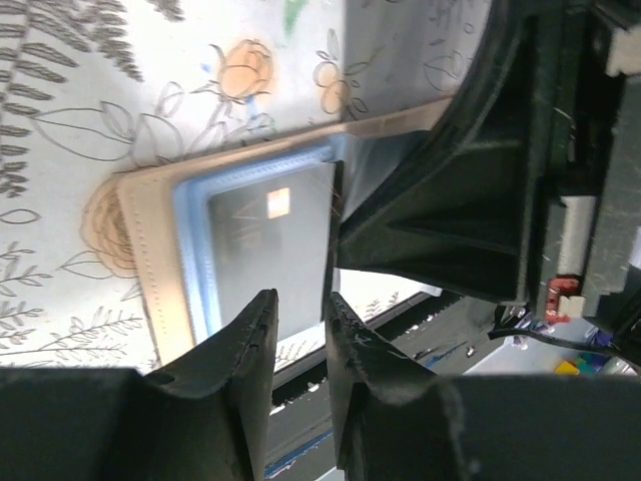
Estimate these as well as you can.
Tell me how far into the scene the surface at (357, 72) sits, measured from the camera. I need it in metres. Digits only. 0.160
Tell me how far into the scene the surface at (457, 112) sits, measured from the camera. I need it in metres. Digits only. 0.138
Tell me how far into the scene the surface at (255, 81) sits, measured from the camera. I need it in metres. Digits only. 0.137
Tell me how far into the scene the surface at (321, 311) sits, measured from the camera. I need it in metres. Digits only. 0.206
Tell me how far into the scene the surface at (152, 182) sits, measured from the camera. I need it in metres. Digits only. 0.133
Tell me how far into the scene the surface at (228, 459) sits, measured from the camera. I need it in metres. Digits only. 0.061
